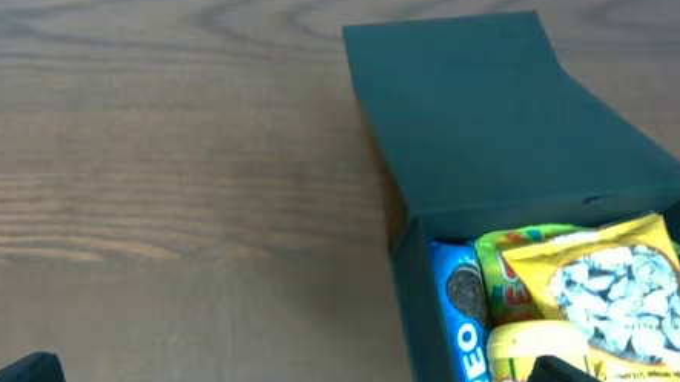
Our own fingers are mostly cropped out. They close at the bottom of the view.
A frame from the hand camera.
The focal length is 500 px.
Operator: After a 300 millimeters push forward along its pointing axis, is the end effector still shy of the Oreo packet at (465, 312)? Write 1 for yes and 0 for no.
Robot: 0
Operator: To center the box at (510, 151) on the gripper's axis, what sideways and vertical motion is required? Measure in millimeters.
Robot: right by 165 millimeters and down by 56 millimeters
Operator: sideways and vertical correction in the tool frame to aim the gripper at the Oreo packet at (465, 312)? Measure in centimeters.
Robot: right by 11.7 centimeters and down by 13.7 centimeters
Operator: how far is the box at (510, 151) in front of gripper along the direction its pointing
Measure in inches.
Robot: 11.1 inches
